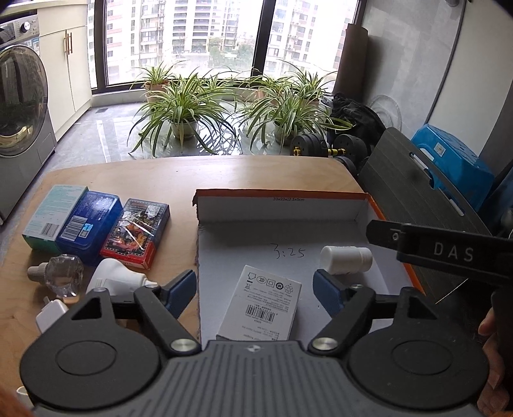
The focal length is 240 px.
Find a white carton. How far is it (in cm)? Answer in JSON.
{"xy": [261, 306], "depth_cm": 19.7}
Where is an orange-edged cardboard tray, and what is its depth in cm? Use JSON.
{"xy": [279, 192], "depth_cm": 27.6}
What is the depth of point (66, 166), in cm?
89.2
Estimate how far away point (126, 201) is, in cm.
27.2
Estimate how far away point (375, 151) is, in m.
0.792
